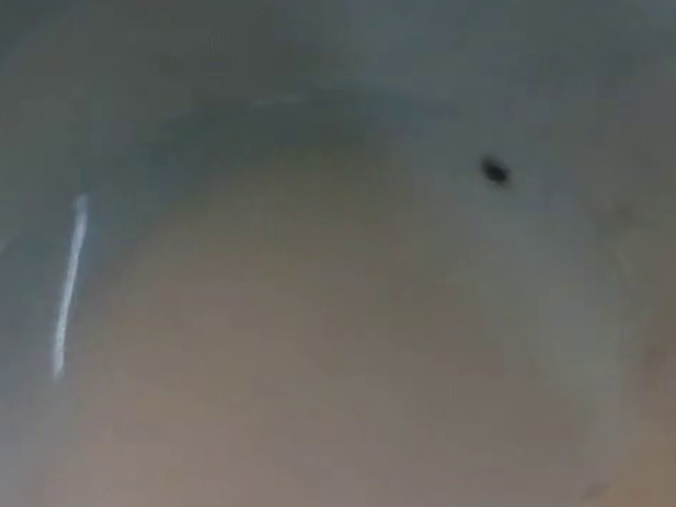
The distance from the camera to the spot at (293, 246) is 17.3 centimeters.
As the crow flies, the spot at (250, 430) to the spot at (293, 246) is 2.5 centimeters.
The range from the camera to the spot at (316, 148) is 17.0 centimeters.
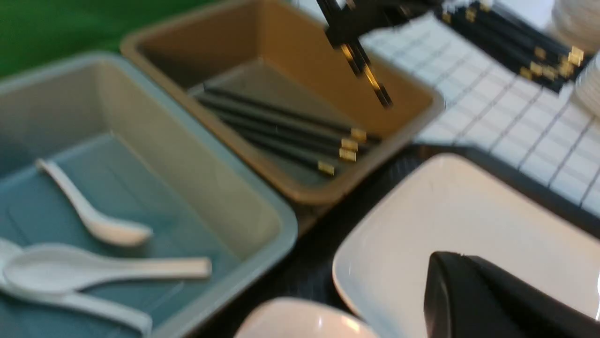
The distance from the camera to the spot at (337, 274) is 37.0 centimeters.
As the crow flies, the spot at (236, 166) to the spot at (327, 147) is 17.1 centimeters.
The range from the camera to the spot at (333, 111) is 54.9 centimeters.
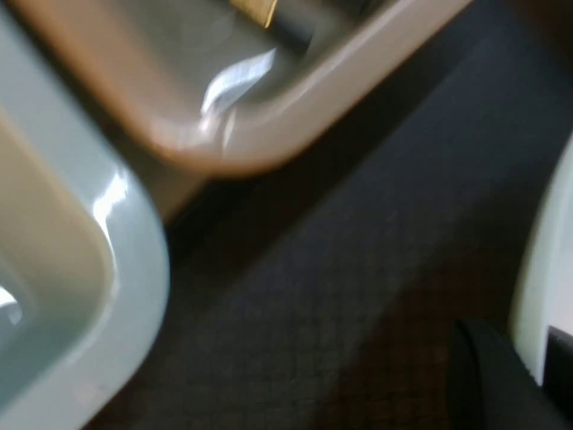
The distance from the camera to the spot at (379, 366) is 20.2 centimeters.
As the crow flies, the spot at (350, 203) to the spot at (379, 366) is 6.3 centimeters.
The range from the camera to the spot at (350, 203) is 21.3 centimeters.
